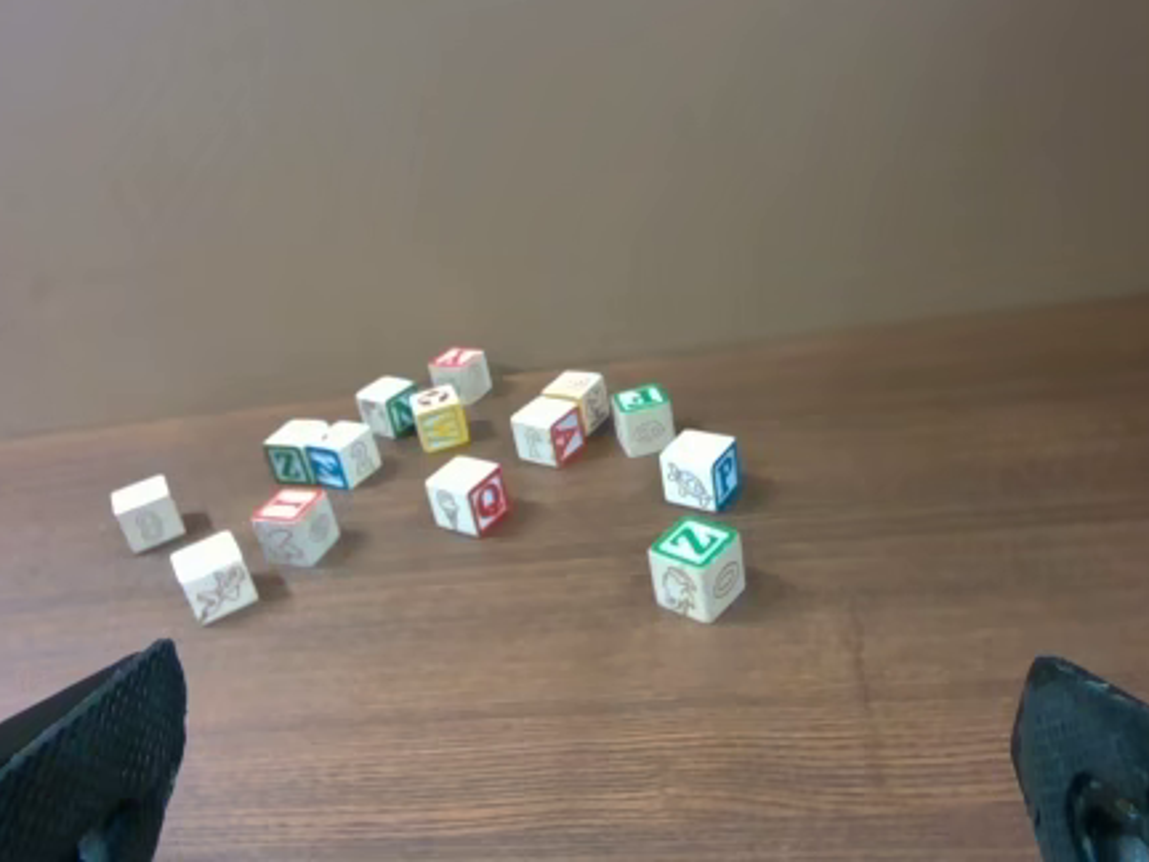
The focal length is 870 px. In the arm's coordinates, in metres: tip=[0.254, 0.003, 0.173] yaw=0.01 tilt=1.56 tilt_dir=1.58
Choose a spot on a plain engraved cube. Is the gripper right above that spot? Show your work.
Plain engraved cube: pixel (695, 552)
Where the gripper would land: below the picture
Error right in the picture ~ 0.015 m
Error up in the picture ~ 0.234 m
Picture right, in the arm's axes = (cos(yaw), sin(yaw)) = (cos(0.01), sin(0.01)) = (1.000, 0.010)
Picture up, in the arm's axes = (-sin(yaw), cos(yaw)) = (-0.010, 1.000)
Move = error right * picture right + error up * picture up = 0.015 * (1.000, 0.010) + 0.234 * (-0.010, 1.000) = (0.013, 0.234) m
Target = tip + move = (0.254, 0.003) + (0.013, 0.234) = (0.267, 0.237) m
Distance to move = sqrt(0.013**2 + 0.234**2) = 0.234 m
Lined up (within 0.02 m)? 0.234 >= 0.02, so no
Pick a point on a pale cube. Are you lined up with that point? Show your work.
Pale cube: pixel (216, 581)
Where the gripper would land: below the picture
Error right in the picture ~ -0.219 m
Error up in the picture ~ 0.269 m
Picture right, in the arm's axes = (cos(yaw), sin(yaw)) = (cos(0.01), sin(0.01)) = (1.000, 0.010)
Picture up, in the arm's axes = (-sin(yaw), cos(yaw)) = (-0.010, 1.000)
Move = error right * picture right + error up * picture up = -0.219 * (1.000, 0.010) + 0.269 * (-0.010, 1.000) = (-0.222, 0.267) m
Target = tip + move = (0.254, 0.003) + (-0.222, 0.267) = (0.032, 0.270) m
Distance to move = sqrt((-0.222)**2 + 0.267**2) = 0.347 m
Lined up (within 0.02 m)? 0.347 >= 0.02, so no
